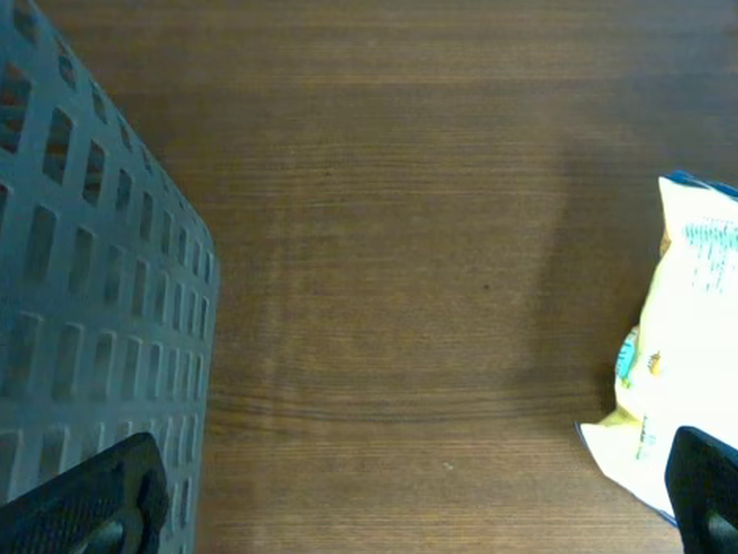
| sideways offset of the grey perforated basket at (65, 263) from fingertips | 13 cm to the left. |
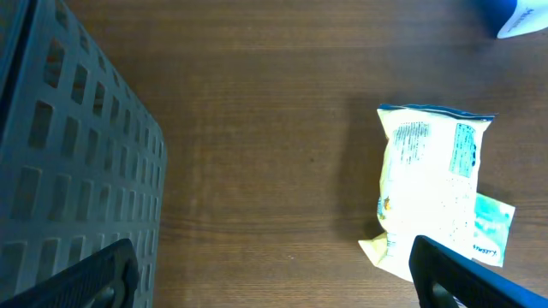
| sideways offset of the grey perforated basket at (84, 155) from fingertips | 13 cm to the left. |
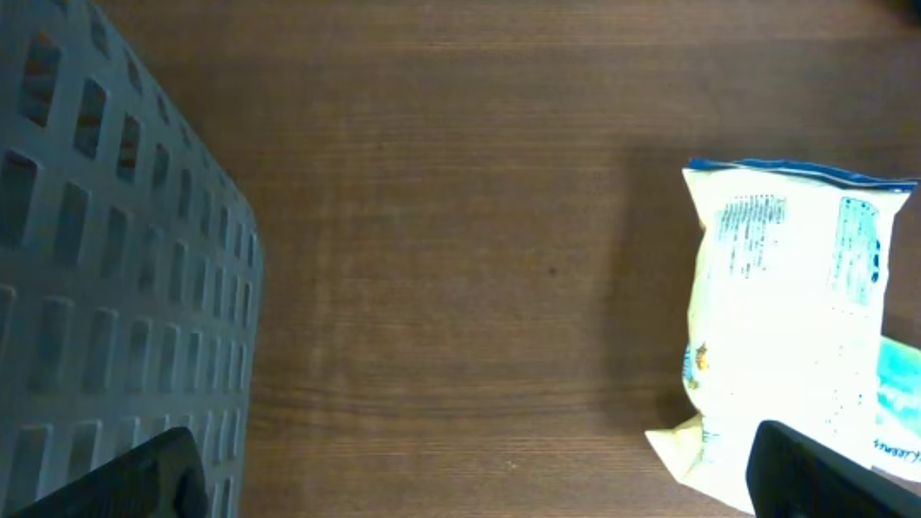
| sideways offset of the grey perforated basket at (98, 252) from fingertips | 13 cm to the left. |
